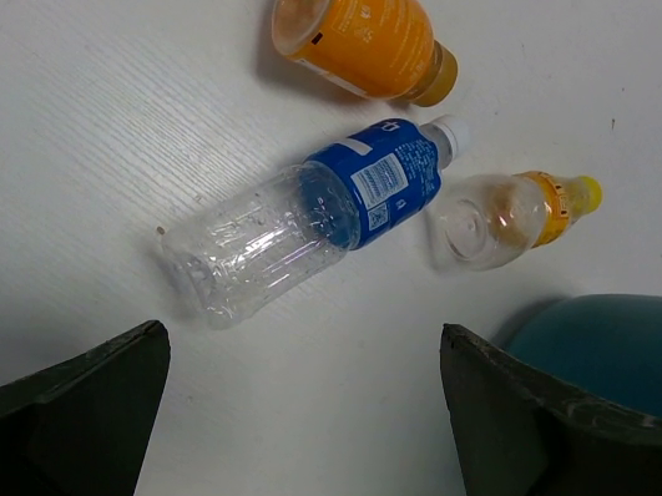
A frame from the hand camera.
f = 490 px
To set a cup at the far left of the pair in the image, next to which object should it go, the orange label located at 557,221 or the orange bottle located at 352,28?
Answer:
the orange bottle
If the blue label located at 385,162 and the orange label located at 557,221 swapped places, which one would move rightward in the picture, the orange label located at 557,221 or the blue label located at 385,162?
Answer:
the blue label
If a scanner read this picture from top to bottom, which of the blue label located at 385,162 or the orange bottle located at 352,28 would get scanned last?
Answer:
the blue label
